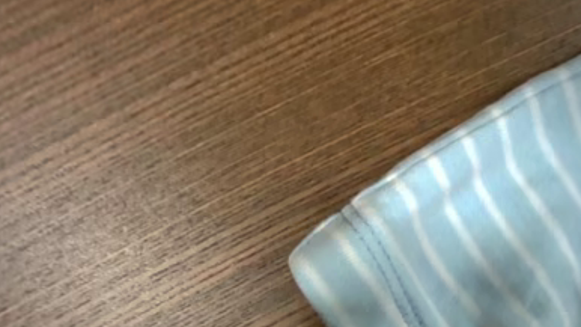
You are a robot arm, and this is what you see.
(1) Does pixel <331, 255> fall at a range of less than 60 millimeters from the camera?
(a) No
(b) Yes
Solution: a
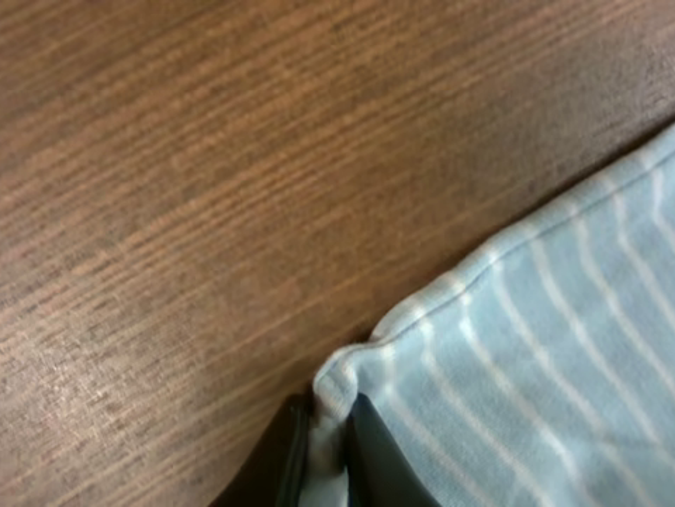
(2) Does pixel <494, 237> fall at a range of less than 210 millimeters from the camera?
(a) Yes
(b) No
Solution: a
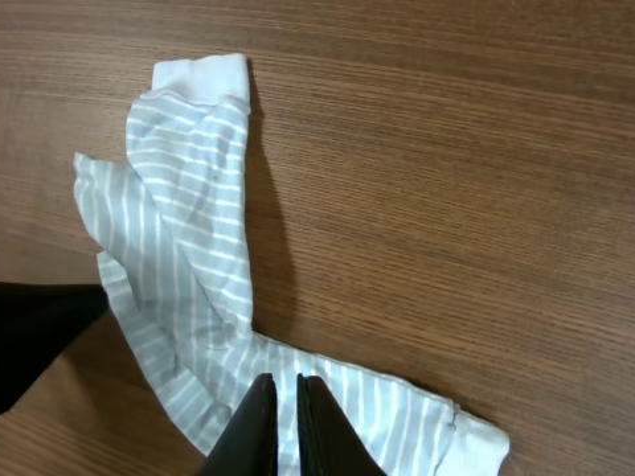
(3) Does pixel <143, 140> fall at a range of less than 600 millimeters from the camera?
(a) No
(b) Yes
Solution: b
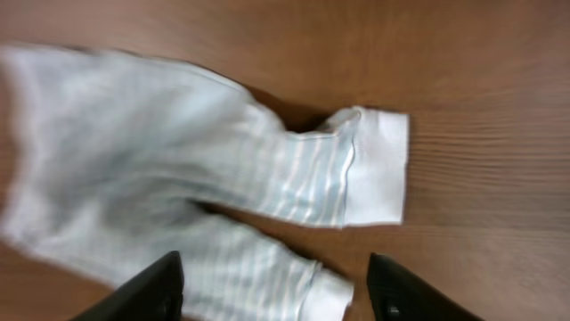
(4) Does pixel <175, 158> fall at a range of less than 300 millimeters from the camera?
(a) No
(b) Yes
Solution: b
